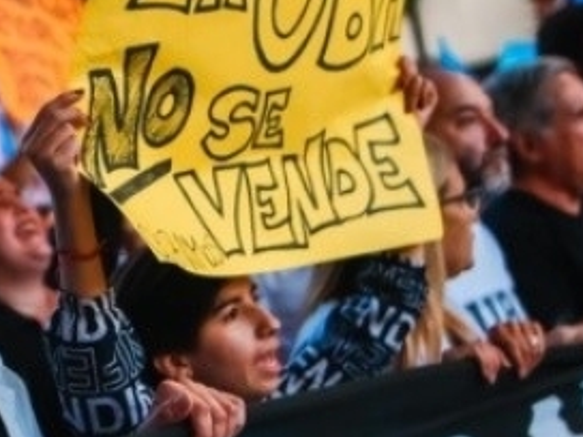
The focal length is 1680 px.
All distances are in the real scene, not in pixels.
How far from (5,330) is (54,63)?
69.8 inches

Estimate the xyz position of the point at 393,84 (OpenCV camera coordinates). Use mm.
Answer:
(183, -243, 3083)

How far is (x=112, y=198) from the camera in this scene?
2.38 metres

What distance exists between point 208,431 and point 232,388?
0.60 meters

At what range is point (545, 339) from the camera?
3.18 metres

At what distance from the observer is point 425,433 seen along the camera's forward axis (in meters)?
2.76

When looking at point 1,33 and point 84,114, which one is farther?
point 1,33

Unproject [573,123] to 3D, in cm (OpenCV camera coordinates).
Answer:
(64, -22, 395)

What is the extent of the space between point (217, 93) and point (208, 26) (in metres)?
0.11

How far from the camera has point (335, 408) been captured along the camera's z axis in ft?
8.50

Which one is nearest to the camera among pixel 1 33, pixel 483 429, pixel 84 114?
pixel 84 114

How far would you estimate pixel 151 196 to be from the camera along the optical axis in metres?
2.46

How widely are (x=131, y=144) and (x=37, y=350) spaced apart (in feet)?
2.53

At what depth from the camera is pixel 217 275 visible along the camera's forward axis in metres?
2.48

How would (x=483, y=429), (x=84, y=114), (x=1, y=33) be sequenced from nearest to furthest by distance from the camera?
(x=84, y=114) < (x=483, y=429) < (x=1, y=33)

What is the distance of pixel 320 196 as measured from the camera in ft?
9.25

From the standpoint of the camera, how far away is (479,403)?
2.93 meters

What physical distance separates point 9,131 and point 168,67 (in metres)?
6.68

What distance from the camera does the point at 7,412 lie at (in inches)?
88.1

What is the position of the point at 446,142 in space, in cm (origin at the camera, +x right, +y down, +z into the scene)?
(34, -17, 377)

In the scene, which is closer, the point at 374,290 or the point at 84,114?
the point at 84,114

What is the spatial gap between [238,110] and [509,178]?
1590 mm

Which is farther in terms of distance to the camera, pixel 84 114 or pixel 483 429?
pixel 483 429
